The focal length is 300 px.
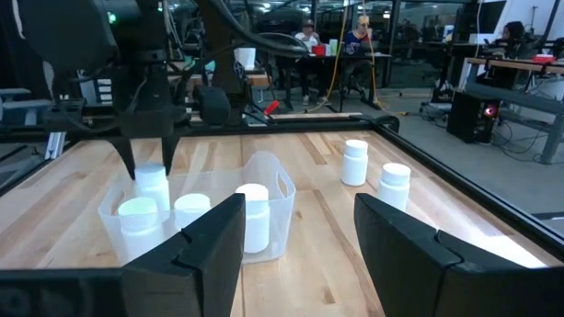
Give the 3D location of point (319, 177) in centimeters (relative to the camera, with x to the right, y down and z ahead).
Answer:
(6.8, 3.5, 54.0)

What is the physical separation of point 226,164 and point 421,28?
4.648 m

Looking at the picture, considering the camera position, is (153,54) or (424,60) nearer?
(153,54)

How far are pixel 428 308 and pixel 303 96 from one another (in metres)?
4.754

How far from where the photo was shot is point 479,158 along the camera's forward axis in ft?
9.409

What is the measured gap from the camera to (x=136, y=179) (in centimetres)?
36.0

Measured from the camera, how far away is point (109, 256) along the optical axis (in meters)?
0.337

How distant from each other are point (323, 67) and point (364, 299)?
14.557ft

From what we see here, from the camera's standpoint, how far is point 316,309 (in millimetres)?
279

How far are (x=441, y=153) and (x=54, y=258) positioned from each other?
10.502ft

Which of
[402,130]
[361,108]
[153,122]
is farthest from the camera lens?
[361,108]

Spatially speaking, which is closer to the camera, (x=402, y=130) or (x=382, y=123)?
(x=382, y=123)

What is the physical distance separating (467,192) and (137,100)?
494 millimetres

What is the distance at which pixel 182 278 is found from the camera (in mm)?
50

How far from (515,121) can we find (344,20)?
89.63 inches

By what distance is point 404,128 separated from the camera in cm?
374.2

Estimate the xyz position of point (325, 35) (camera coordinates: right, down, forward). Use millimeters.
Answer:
(594, -1697, 4119)

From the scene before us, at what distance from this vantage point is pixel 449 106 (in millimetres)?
3966

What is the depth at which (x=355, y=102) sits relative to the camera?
486.3 centimetres

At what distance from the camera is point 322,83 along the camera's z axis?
456.5cm

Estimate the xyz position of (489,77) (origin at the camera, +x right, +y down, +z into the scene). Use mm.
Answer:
(2263, -881, 3261)

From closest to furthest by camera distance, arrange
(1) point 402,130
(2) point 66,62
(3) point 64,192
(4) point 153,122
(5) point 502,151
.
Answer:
1. (2) point 66,62
2. (4) point 153,122
3. (3) point 64,192
4. (5) point 502,151
5. (1) point 402,130

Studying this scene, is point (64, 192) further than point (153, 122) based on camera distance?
Yes
